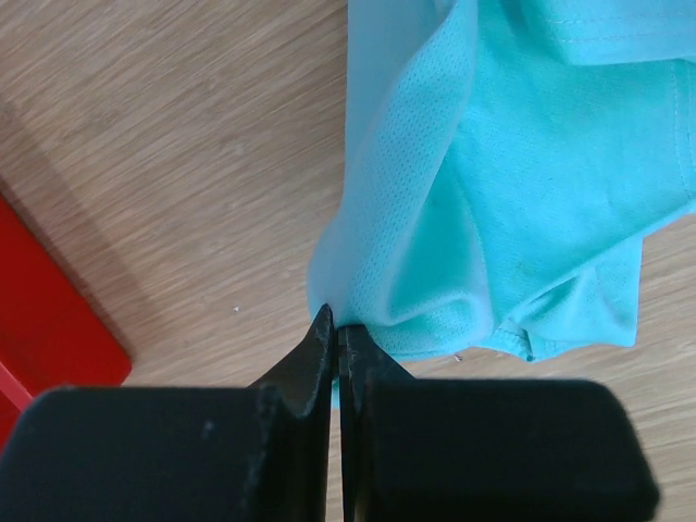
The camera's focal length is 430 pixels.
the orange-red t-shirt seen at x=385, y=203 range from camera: Orange-red t-shirt not visible.
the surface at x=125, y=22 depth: 203 millimeters.
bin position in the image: x=44, y=314
